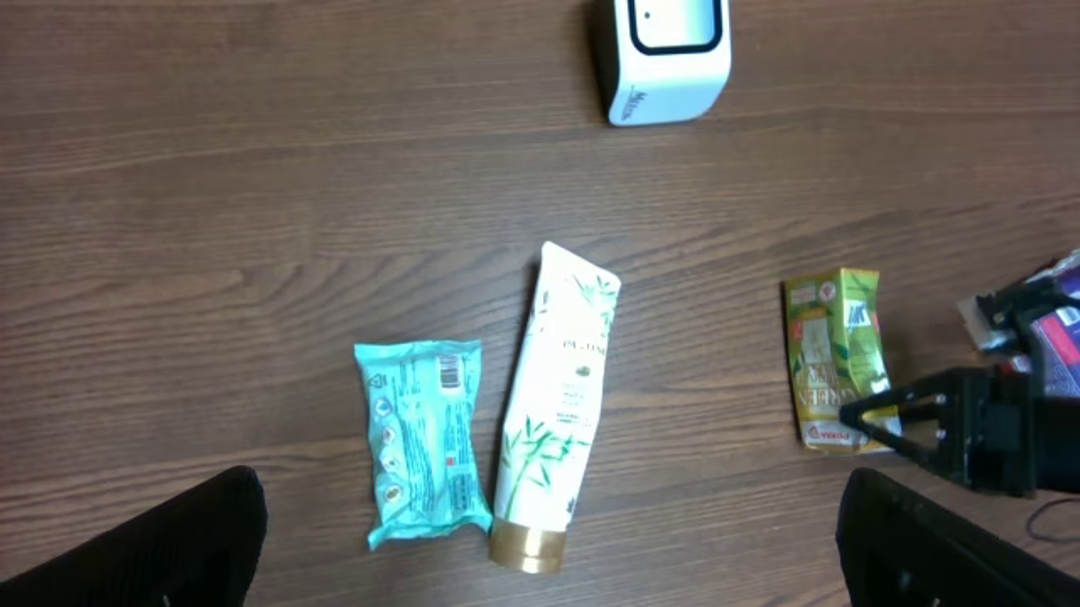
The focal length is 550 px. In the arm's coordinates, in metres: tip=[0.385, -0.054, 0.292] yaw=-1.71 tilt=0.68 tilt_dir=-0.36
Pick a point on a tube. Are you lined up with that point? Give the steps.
Tube: pixel (552, 410)
Going straight down, the gripper lands at: (465, 441)
Gap right in the image ≈ 0.056 m
Gap up in the image ≈ 0.021 m
Image right, in the arm's axes = (cos(yaw), sin(yaw)) = (cos(-1.71), sin(-1.71)) = (-0.139, -0.990)
Image up, in the arm's axes = (-sin(yaw), cos(yaw)) = (0.990, -0.139)
Move = gap right * image right + gap up * image up = 0.056 * (-0.139, -0.990) + 0.021 * (0.990, -0.139) = (0.013, -0.058) m
Goal = tip + move = (0.385, -0.054) + (0.013, -0.058) = (0.398, -0.112) m
Distance to move = sqrt(0.013^2 + (-0.058)^2) = 0.059 m
Lined up (within 0.02 m)? 0.059 >= 0.02, so no
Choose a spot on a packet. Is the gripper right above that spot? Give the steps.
Packet: pixel (422, 376)
Going straight down, the gripper lands at: (465, 441)
Gap right in the image ≈ -0.030 m
Gap up in the image ≈ 0.042 m
Image right, in the arm's axes = (cos(yaw), sin(yaw)) = (cos(-1.71), sin(-1.71)) = (-0.139, -0.990)
Image up, in the arm's axes = (-sin(yaw), cos(yaw)) = (0.990, -0.139)
Move = gap right * image right + gap up * image up = -0.030 * (-0.139, -0.990) + 0.042 * (0.990, -0.139) = (0.046, 0.024) m
Goal = tip + move = (0.385, -0.054) + (0.046, 0.024) = (0.431, -0.030) m
Distance to move = sqrt(0.046^2 + 0.024^2) = 0.052 m
Lined up (within 0.02 m)? 0.052 >= 0.02, so no
